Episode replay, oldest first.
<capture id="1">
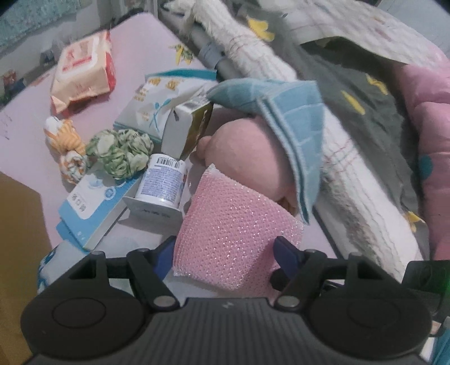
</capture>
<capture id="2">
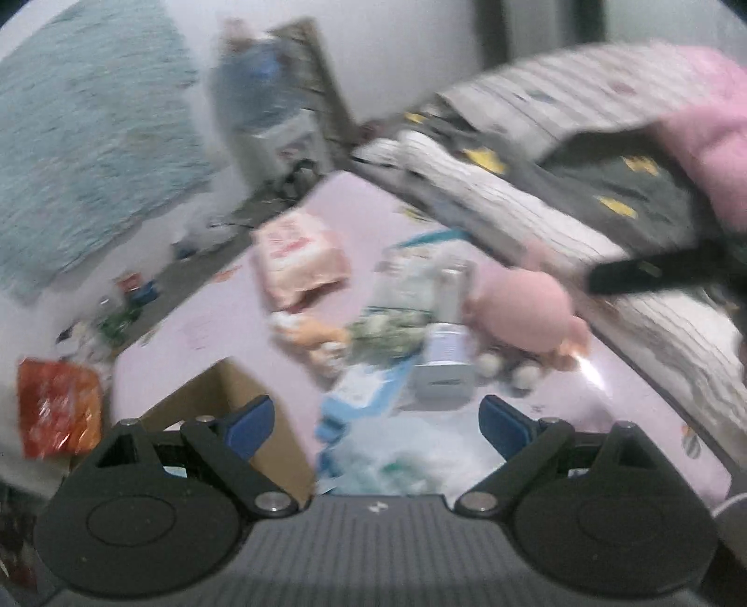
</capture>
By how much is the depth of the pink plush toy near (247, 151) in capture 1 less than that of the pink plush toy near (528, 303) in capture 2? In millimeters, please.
118
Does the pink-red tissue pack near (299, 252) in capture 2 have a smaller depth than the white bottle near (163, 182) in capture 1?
no
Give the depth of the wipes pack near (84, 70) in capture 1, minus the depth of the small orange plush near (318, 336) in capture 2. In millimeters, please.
-162
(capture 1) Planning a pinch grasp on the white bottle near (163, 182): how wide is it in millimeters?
43
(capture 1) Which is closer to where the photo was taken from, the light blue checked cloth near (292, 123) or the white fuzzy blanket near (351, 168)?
light blue checked cloth
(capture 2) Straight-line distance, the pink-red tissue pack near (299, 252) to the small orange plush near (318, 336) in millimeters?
143
